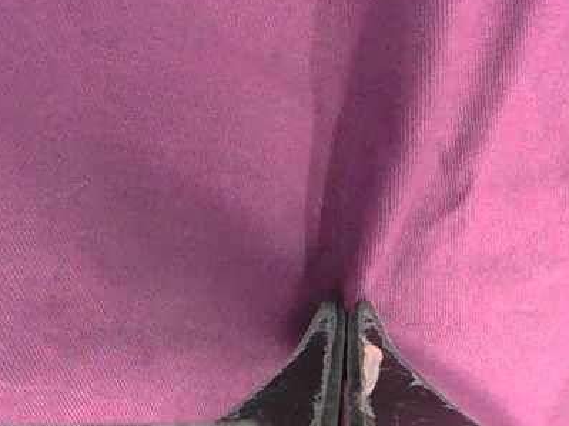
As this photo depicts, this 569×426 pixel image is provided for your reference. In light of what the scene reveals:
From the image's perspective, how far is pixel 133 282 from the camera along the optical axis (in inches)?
5.28

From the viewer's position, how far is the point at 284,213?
13.8cm

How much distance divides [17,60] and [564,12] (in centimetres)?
11.3

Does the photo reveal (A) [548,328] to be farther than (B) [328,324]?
Yes

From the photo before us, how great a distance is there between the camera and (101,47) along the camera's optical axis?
0.116 meters

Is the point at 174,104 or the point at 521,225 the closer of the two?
the point at 174,104

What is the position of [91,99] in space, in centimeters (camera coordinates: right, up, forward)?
(-3.5, 2.1, 11.9)

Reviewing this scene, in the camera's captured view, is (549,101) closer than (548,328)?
Yes

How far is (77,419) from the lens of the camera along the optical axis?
14.0cm

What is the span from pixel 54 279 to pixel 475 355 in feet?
0.365

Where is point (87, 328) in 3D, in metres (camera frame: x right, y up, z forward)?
(-0.041, -0.024, 0.134)

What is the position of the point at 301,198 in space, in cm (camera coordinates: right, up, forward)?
(0.4, 0.3, 13.8)

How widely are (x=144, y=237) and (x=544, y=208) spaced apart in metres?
0.099

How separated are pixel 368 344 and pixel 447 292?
2.18 inches

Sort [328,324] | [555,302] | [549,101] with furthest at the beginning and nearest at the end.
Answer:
1. [555,302]
2. [549,101]
3. [328,324]

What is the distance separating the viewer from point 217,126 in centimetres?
12.7

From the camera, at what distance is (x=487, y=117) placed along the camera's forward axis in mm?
140

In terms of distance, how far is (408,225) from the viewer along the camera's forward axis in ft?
0.471

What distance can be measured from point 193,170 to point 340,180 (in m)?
0.032

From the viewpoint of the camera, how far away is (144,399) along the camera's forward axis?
0.469ft

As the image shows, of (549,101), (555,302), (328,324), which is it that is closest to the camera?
(328,324)

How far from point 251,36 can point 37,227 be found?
0.055 m

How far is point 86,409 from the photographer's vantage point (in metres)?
0.139
